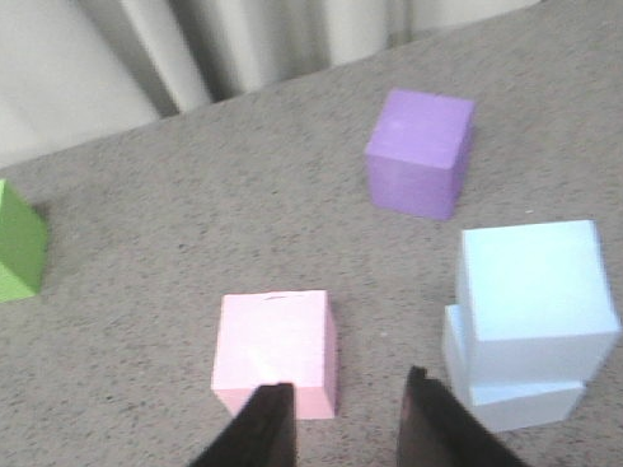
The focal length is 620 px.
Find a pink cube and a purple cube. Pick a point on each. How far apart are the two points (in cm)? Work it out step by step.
Pink cube: pixel (275, 336), depth ≈ 35.3 cm
Purple cube: pixel (420, 145), depth ≈ 41.0 cm
Difference in the image plane ≈ 14.9 cm
Depth difference = 41.0 − 35.3 = 5.7 cm
Total distance = √(difference in the image plane² + depth difference²) = √(14.9² + 5.7²) = 16.0 cm
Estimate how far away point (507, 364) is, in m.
0.296
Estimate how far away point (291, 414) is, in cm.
11.2
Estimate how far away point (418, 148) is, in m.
0.409
